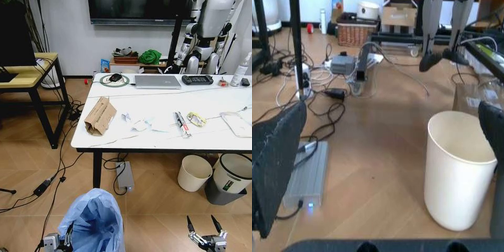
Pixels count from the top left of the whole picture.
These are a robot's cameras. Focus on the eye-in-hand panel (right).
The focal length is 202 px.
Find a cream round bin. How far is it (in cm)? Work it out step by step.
Position in the image: (459, 167)
Edge pixels: (425, 168), (493, 173)
Apparent size = sqrt((493 - 425)**2 + (173 - 168)**2) = 68 px
Physical size ~ 19.6 cm
Distance from the camera = focal length * physical size / apparent size = 202 * 19.6 / 68 = 58.2 cm
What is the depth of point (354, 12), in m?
2.28
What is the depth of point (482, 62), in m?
1.54
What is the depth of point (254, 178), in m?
0.07
